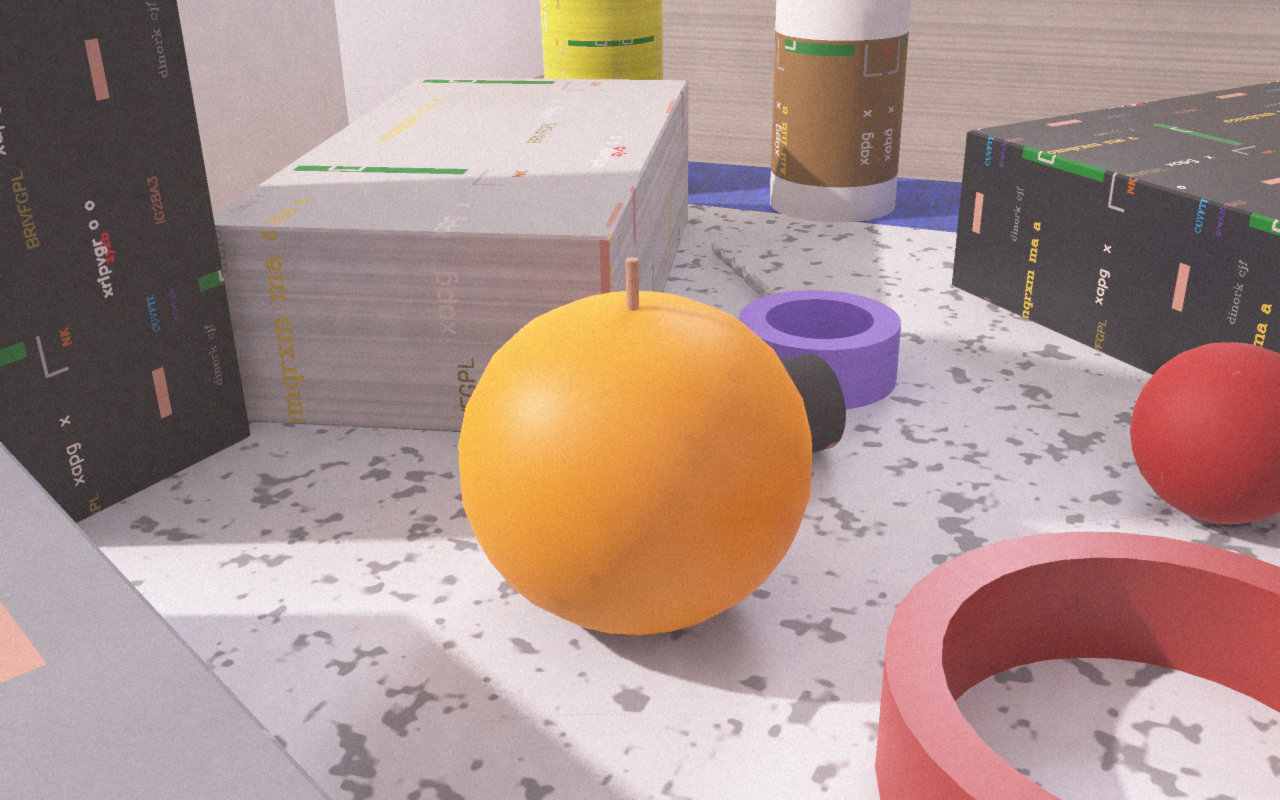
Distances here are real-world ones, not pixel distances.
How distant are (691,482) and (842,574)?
0.071 metres

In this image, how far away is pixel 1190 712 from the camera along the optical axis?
9.22 inches

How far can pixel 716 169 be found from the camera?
59.3 centimetres

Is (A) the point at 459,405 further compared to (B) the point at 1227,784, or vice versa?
(A) the point at 459,405

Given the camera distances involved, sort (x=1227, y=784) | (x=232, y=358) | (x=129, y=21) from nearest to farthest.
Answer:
(x=1227, y=784)
(x=129, y=21)
(x=232, y=358)

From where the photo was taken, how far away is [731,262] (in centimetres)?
46.0

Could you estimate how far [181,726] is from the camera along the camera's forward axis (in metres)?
0.116

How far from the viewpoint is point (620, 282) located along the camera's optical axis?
1.103 feet

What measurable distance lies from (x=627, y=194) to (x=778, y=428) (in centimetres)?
13.3

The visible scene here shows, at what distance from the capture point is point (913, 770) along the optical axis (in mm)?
196

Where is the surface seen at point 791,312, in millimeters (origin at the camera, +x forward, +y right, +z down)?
(382, 47, -27)

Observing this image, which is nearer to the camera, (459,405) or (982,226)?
(459,405)

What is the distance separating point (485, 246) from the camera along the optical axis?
0.319m

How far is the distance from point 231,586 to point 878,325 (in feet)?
0.634

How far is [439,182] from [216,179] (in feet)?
5.560

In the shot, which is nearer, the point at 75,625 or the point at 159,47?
the point at 75,625

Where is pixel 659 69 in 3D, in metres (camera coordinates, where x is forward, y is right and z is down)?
(0.541, 0.009, -0.145)

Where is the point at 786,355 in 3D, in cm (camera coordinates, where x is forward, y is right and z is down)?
(35.0, 4.2, -1.3)

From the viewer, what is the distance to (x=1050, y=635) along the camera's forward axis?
0.809ft

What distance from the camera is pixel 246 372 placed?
1.132 feet

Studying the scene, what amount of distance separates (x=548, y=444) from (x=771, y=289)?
0.221m

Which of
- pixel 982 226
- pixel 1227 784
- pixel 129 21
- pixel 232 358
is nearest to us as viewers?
pixel 1227 784

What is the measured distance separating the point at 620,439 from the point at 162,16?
0.532ft
